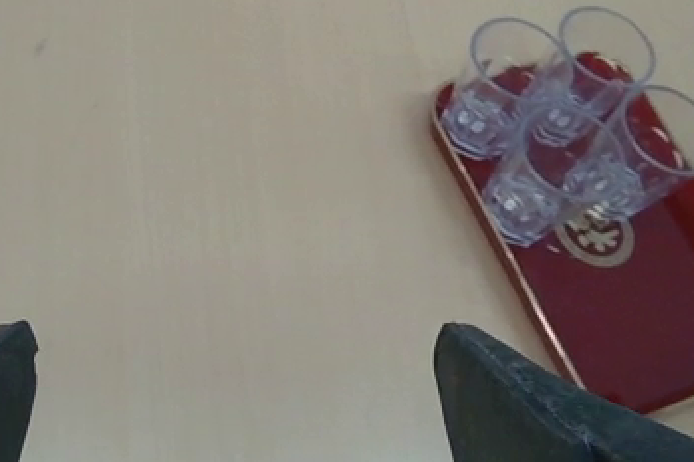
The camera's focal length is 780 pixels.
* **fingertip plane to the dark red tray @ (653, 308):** 19 cm
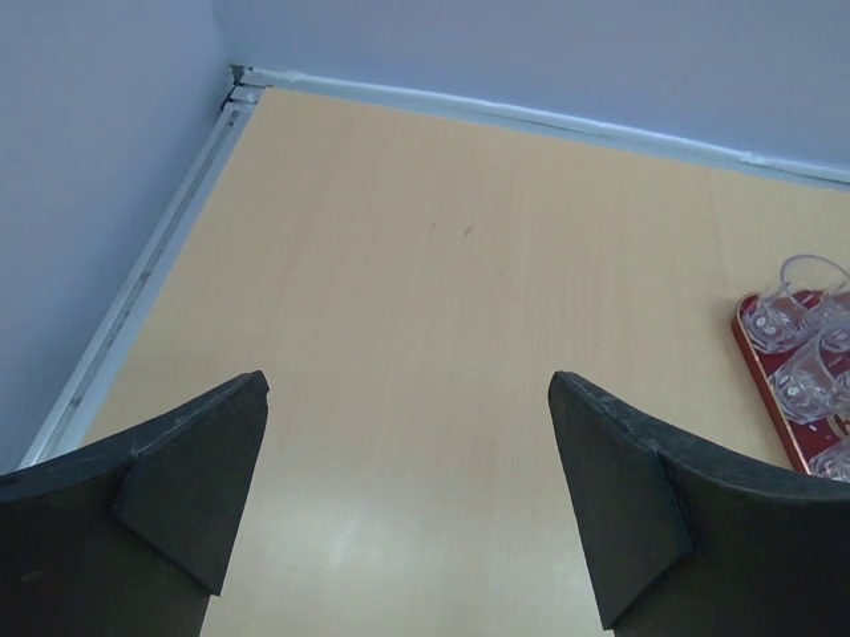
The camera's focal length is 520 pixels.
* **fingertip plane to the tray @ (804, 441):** 10 cm
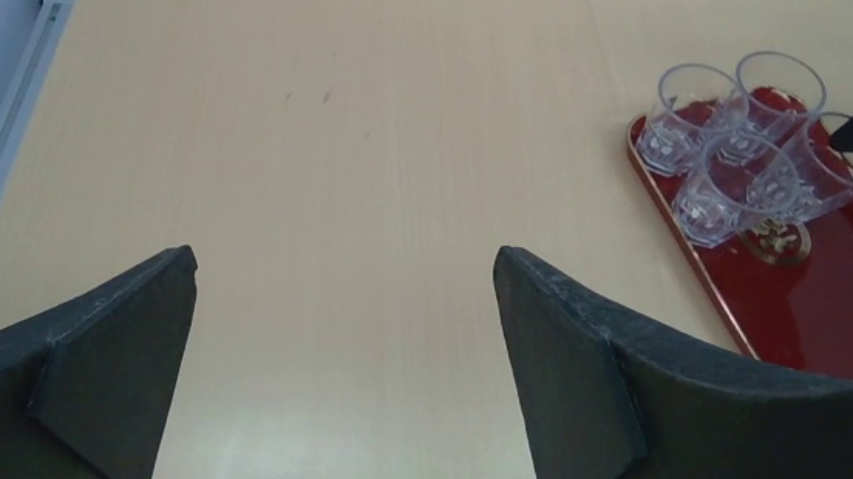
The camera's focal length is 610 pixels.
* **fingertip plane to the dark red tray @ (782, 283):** 14 cm
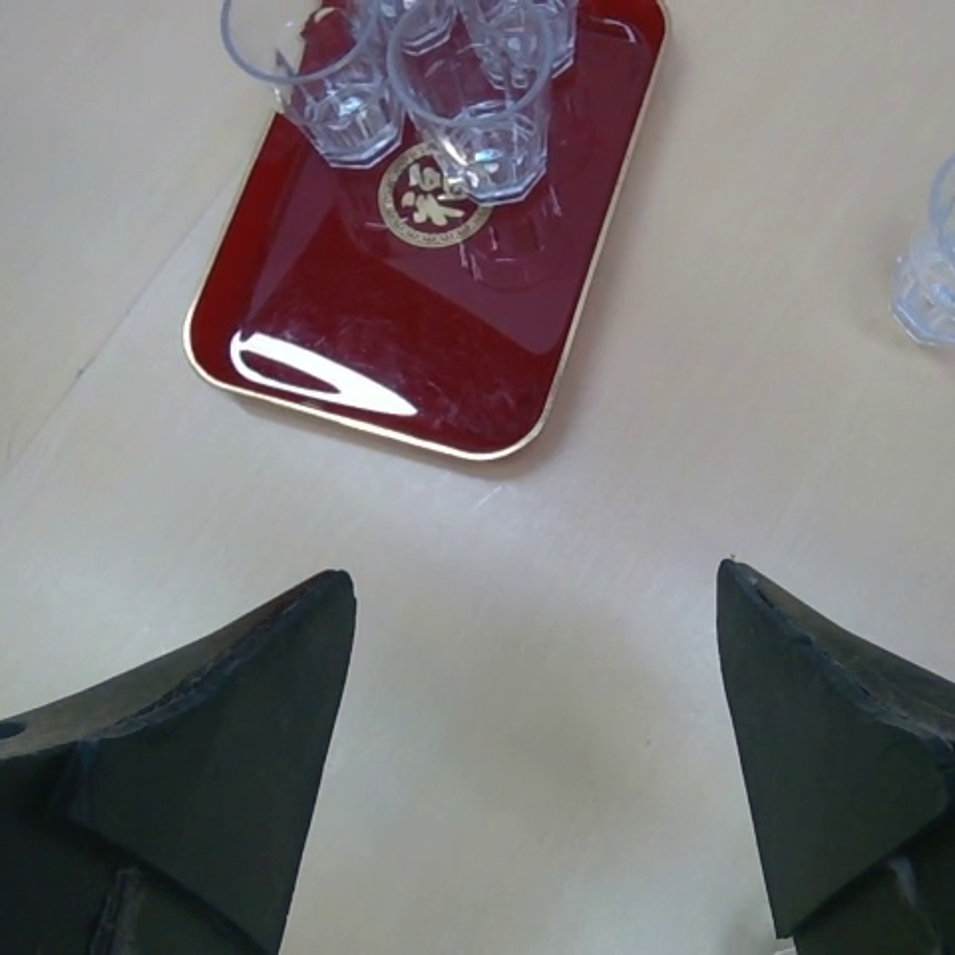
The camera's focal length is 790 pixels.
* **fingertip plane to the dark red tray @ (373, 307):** 21 cm
